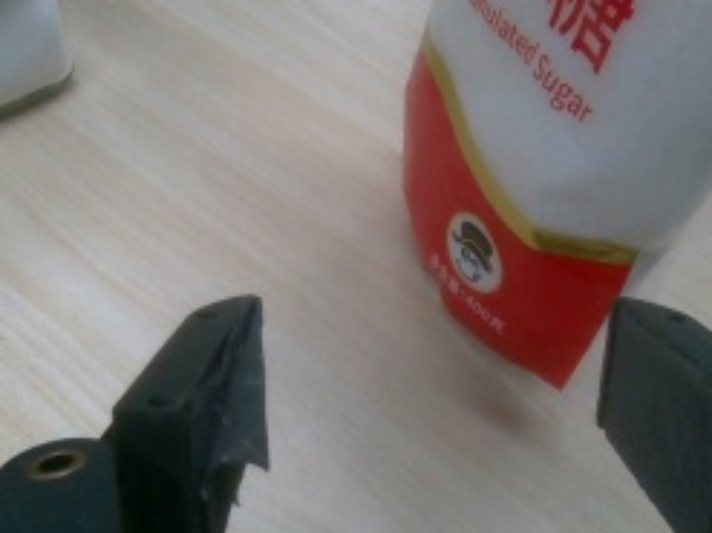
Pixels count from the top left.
Seen from the camera, point [650, 341] lies at a depth of 9 cm.
The camera is separated from point [684, 145] by 11 cm.
In the real scene, point [592, 79] and point [650, 341] are separated by 5 cm, point to point.
The range from the camera to point [566, 517] is 17 cm.
